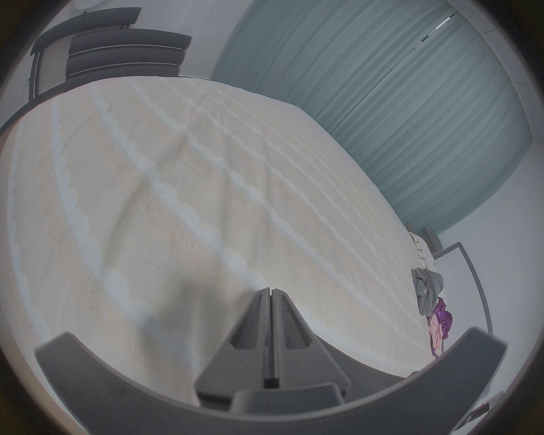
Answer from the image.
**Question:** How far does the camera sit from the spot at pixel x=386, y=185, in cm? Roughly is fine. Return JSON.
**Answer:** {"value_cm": 123}

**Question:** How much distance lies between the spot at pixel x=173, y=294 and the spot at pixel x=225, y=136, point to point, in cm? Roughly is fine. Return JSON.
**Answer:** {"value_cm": 22}

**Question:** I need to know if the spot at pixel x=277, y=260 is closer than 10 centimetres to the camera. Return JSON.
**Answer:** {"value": false}

